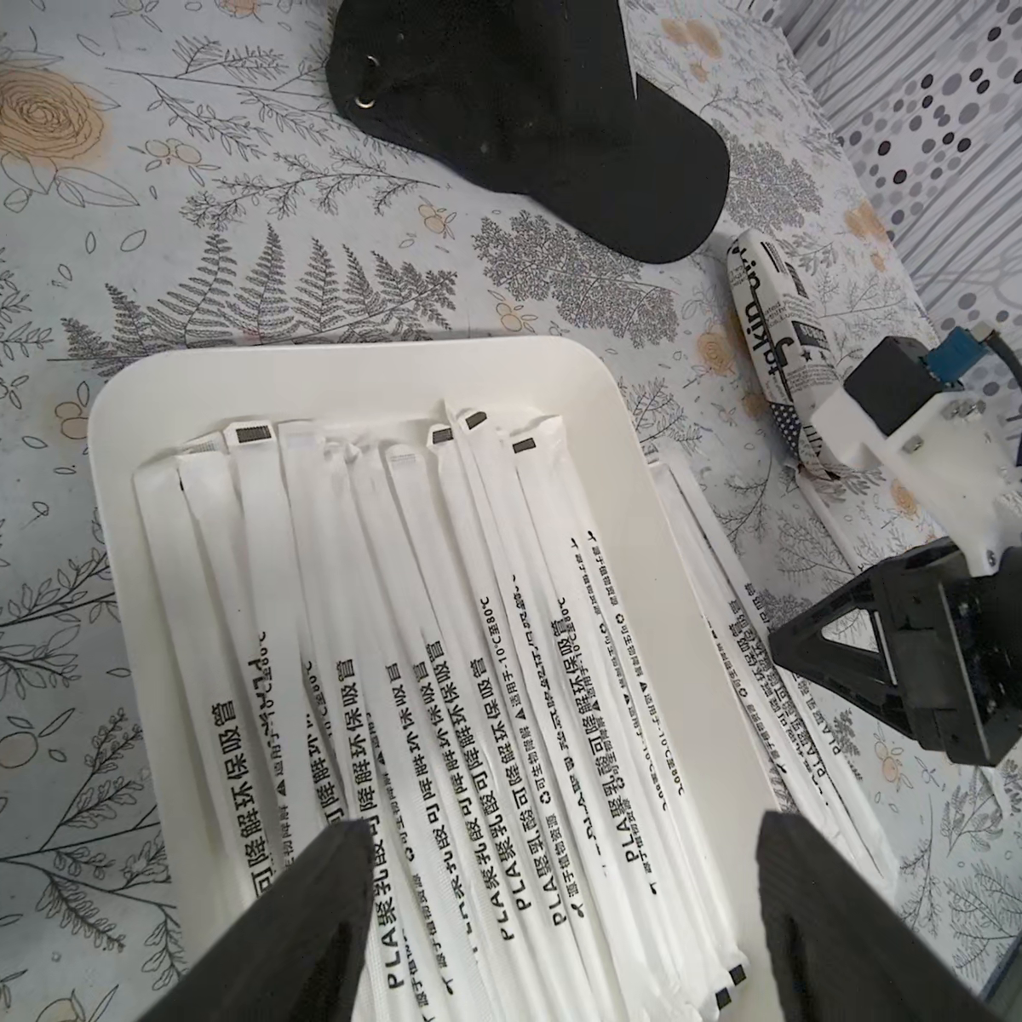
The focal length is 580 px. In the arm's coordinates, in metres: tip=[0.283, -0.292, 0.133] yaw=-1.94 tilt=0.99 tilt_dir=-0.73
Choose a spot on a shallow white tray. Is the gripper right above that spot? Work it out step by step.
Shallow white tray: at (175, 395)
Spot straight below the gripper: (393, 821)
Offset right in the image: about -0.085 m
Offset up in the image: about 0.113 m
Image right, in the arm's axes = (cos(yaw), sin(yaw)) = (cos(-1.94), sin(-1.94)) = (-0.361, -0.933)
Image up, in the arm's axes = (-sin(yaw), cos(yaw)) = (0.933, -0.361)
Move = offset right * image right + offset up * image up = -0.085 * (-0.361, -0.933) + 0.113 * (0.933, -0.361) = (0.136, 0.039) m
New position = tip + move = (0.283, -0.292) + (0.136, 0.039) = (0.419, -0.253) m
Length of the move = sqrt(0.136^2 + 0.039^2) = 0.141 m
Lined up (within 0.02 m)? 0.141 >= 0.02, so no
